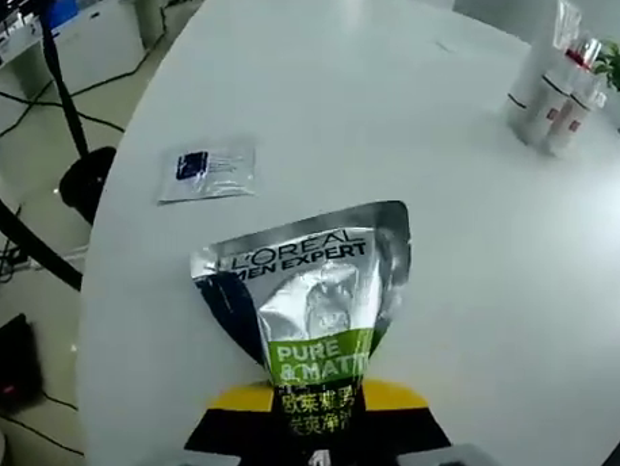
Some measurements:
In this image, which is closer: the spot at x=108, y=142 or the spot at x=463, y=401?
the spot at x=463, y=401

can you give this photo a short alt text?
gripper at a l'oréal men expert pouch

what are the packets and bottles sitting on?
a smooth white table with a curved edge

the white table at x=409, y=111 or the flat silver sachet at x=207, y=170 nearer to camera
the flat silver sachet

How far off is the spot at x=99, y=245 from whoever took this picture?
roughly 0.135 meters

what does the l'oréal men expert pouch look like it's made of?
shiny foil or plastic film

